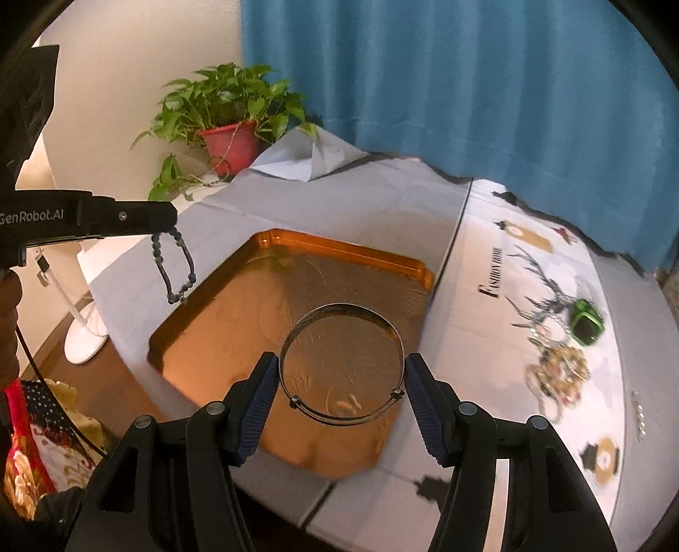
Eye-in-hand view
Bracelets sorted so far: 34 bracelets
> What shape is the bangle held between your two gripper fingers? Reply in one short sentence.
The bangle is round, like a ring.
> what is distance of the copper tray @ 339,248 to the camera
Give it in mm. Roughly is fine. Number only.
343
> Any idea how far the copper tray @ 339,248 is from the white printed runner @ 480,340? Give it in mm. Roughly is fine. Number only.
208
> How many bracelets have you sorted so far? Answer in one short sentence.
I have sorted 34 bracelets so far.
> What's the camera depth reading for the white printed runner @ 480,340? Give it in mm. Roughly is fine. Number only.
245
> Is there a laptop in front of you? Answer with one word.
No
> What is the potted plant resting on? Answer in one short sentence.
It is resting on a table covered with pale cloth or paper.
> Can you tell how much farther the camera is from the surface at 285,131 than from the surface at 293,419? Give it in mm. Roughly is fine. Number only.
314
